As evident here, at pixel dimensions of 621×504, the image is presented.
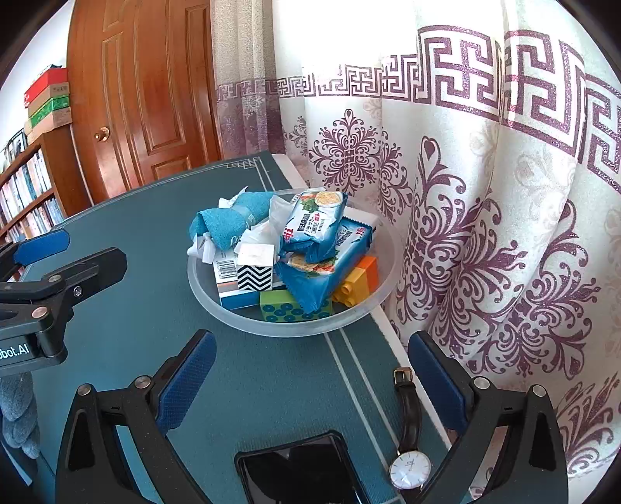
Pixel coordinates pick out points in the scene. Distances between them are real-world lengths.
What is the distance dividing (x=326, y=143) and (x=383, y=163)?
0.115 m

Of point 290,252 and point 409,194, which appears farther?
point 409,194

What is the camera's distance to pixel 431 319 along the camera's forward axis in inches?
6.81

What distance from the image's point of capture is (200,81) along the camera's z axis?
28.03 inches

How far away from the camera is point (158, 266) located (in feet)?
0.896

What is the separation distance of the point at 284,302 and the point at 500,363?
0.181 m

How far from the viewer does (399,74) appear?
0.159 meters

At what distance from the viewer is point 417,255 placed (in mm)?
154

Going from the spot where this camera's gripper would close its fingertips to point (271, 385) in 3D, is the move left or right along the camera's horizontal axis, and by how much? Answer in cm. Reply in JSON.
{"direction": "left", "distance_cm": 3.3}

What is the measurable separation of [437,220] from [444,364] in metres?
0.086

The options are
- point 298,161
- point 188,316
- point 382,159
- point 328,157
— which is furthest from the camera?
point 298,161

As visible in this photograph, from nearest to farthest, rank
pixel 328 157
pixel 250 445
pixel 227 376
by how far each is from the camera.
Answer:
pixel 250 445 → pixel 227 376 → pixel 328 157

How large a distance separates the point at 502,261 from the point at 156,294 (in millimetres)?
317

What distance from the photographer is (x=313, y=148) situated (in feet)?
1.081

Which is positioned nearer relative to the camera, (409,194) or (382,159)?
(409,194)

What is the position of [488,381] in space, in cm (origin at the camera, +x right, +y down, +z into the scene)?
(6.4, 4.3, 6.1)

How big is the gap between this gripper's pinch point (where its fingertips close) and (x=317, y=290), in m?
0.050

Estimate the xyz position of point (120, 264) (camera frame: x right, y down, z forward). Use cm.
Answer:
(-10.2, 0.1, 9.7)

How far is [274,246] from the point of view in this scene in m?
0.221

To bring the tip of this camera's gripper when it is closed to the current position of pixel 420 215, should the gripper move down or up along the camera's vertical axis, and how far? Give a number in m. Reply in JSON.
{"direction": "up", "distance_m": 0.067}

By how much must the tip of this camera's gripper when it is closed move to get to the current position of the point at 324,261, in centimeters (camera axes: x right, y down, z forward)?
(0.9, -3.8, 6.1)

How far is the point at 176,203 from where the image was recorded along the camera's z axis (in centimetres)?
40.0

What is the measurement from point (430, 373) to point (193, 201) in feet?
1.473

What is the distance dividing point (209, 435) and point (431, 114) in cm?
25.6

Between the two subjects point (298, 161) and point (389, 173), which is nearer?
point (389, 173)

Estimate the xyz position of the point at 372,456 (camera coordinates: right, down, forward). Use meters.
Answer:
(0.042, 0.135, 0.122)

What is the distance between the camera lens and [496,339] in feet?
0.402
